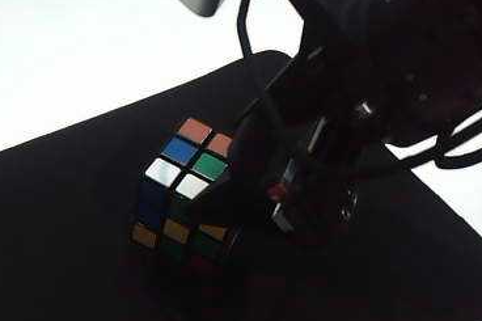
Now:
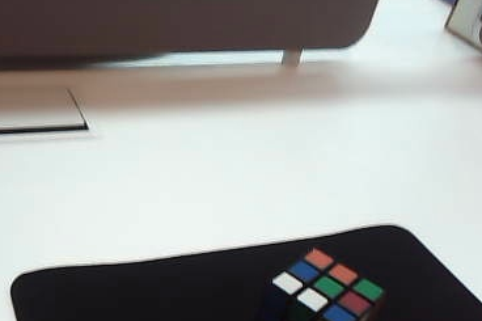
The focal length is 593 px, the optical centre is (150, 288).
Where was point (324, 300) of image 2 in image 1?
[205, 184]
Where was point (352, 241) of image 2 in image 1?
[229, 82]
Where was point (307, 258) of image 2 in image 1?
[181, 133]
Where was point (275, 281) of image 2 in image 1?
[149, 172]
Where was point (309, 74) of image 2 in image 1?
out of view
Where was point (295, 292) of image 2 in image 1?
[173, 182]
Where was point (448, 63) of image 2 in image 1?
out of view
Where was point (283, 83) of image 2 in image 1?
out of view
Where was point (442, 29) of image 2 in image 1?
out of view
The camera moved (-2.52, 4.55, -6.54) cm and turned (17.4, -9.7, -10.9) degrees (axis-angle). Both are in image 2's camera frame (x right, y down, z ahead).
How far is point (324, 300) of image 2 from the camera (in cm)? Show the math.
Match in image 1: (205, 184)
Lens distortion: small
Without the rotation = (205, 184) rotated by (-17.4, 9.7, 10.9) degrees = (311, 387)
Parallax in y = 387 - 300 = 87 px
Pixels from centre = 387 - 288 = 99 px
Depth = (focal length × move down - pixels from centre × move ahead) / parallax = (593 × 4.55 - 99 × (-6.54)) / 87 = (2698.15 - (-647.46)) / 87 = 3345.61 / 87 = 38.5 cm
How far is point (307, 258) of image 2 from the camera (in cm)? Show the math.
Match in image 1: (181, 133)
Lens distortion: small
Without the rotation = (181, 133) rotated by (-17.4, 9.7, 10.9) degrees = (293, 332)
Parallax in y = 332 - 258 = 74 px
Pixels from centre = 332 - 288 = 44 px
Depth = (focal length × move down - pixels from centre × move ahead) / parallax = (593 × 4.55 - 44 × (-6.54)) / 74 = (2698.15 - (-287.76)) / 74 = 2985.91 / 74 = 40.4 cm
